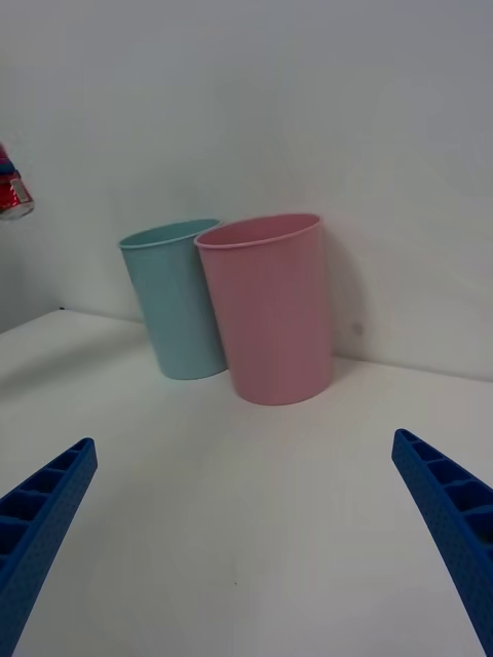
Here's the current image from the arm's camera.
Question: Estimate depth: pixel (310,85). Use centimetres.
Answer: It's roughly 48.2 centimetres from the lens.

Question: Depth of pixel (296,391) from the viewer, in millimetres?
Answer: The depth is 534 millimetres.

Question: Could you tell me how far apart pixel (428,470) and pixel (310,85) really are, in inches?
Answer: My estimate is 19.5 inches.

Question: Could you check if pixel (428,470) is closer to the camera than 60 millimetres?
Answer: No.

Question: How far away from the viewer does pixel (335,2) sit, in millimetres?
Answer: Depth: 428 millimetres.

